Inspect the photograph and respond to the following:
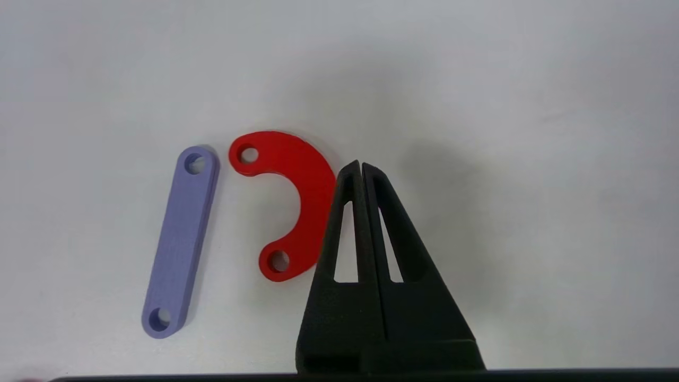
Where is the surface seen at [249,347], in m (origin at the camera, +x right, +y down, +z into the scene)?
(-0.040, 0.073, 0.155)

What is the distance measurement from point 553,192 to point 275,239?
0.421ft

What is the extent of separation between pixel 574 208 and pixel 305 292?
126 millimetres

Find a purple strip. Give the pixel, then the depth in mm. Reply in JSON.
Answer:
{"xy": [181, 241], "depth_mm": 155}

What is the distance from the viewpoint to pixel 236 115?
173 millimetres

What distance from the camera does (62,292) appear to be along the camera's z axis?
16.7cm

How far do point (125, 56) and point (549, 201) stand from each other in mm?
226

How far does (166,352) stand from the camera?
0.519 ft

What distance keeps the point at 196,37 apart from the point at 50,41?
0.281ft

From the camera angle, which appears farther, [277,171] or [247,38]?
[247,38]

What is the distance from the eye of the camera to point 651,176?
0.492 feet

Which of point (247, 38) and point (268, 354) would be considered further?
point (247, 38)

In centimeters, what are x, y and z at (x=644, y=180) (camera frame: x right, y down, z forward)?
(13.7, -0.4, 15.0)

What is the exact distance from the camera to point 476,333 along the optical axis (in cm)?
14.7

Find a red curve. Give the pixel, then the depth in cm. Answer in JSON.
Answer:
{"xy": [315, 198], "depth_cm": 15.4}

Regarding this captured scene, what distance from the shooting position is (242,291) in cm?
15.9

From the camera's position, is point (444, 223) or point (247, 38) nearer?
point (444, 223)

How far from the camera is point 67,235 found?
172 millimetres

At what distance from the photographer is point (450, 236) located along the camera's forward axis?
15.4 cm
